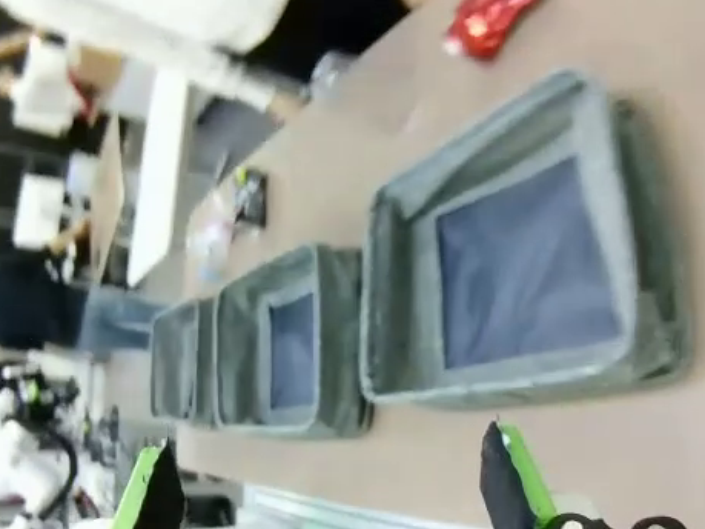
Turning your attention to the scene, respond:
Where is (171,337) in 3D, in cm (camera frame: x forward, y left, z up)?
(114.4, 38.5, -15.3)

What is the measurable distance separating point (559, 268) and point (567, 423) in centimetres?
12.7

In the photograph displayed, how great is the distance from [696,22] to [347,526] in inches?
33.26

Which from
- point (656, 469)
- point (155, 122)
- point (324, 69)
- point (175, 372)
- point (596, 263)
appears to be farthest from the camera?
point (155, 122)

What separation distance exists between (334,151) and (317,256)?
0.713 feet

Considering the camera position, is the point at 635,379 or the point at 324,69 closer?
the point at 635,379

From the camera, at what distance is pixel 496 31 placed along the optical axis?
0.519m

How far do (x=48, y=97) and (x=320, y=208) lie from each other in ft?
15.142

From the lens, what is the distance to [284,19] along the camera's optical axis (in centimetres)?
82.7

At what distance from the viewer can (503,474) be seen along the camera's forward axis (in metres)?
0.122

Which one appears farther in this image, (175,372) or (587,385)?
(175,372)

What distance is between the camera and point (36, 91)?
166.99 inches

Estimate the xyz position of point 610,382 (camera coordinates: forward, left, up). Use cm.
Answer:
(35.2, -17.9, -7.8)

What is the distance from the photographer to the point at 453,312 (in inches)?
21.33

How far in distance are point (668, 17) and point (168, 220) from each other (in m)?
1.953

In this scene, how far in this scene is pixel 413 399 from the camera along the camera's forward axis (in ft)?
1.479

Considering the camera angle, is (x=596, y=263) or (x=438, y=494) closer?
(x=596, y=263)

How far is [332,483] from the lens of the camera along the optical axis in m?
0.670

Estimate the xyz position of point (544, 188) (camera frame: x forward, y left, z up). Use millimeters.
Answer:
(472, -169, 68)

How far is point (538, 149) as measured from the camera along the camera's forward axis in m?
0.466

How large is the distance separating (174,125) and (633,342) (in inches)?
87.89

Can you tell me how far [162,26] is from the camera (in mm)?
806

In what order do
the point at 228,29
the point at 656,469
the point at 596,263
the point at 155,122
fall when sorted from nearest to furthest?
1. the point at 656,469
2. the point at 596,263
3. the point at 228,29
4. the point at 155,122
